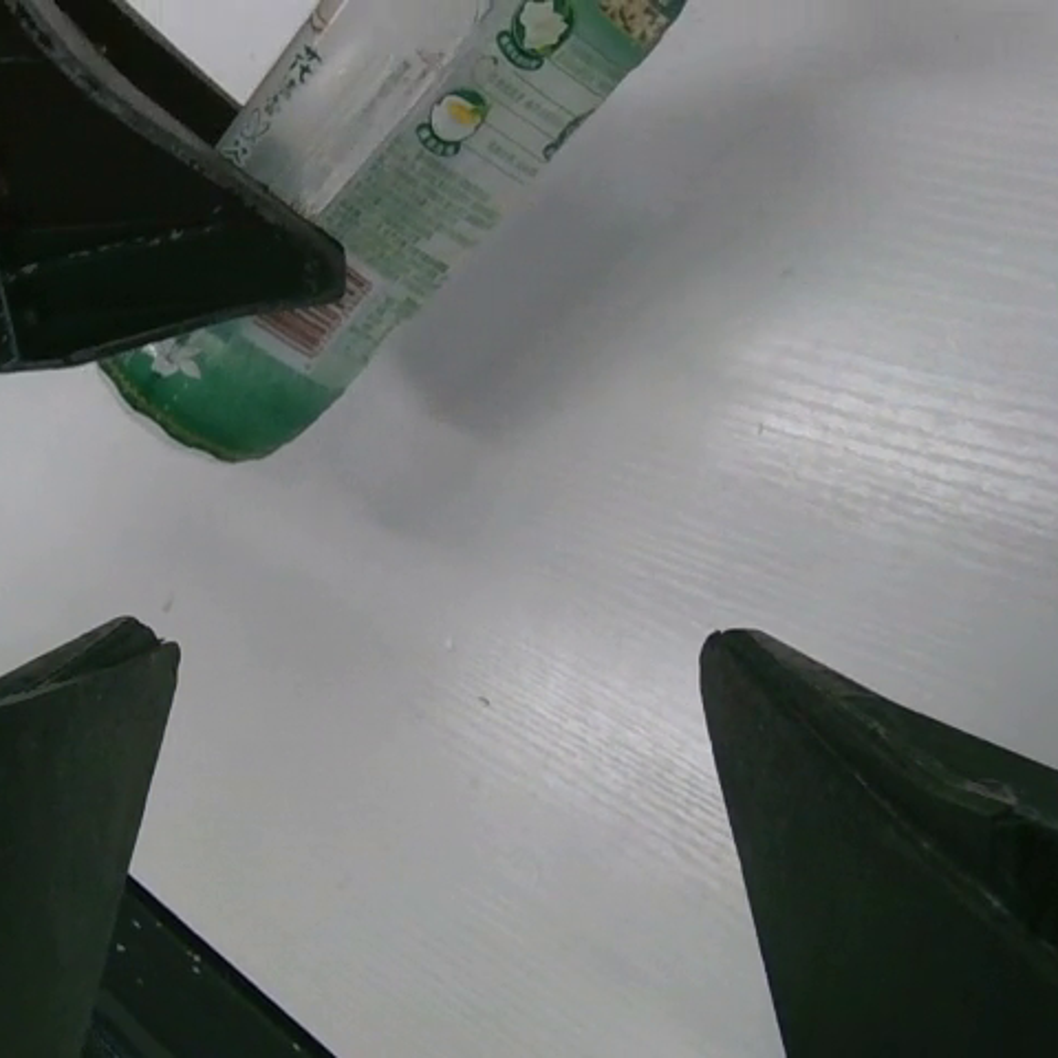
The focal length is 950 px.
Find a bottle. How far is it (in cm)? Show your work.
Pixel: (426, 98)
Edges: (266, 81), (465, 254)
Apparent size = sqrt((465 - 266)^2 + (254 - 81)^2) = 264 px
Physical size: about 6.0 cm
Depth = focal length * physical size / apparent size = 950 * 6.0 / 264 = 21.6 cm
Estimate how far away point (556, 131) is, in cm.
21.2
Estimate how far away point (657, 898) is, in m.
0.287
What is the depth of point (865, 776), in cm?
9.1
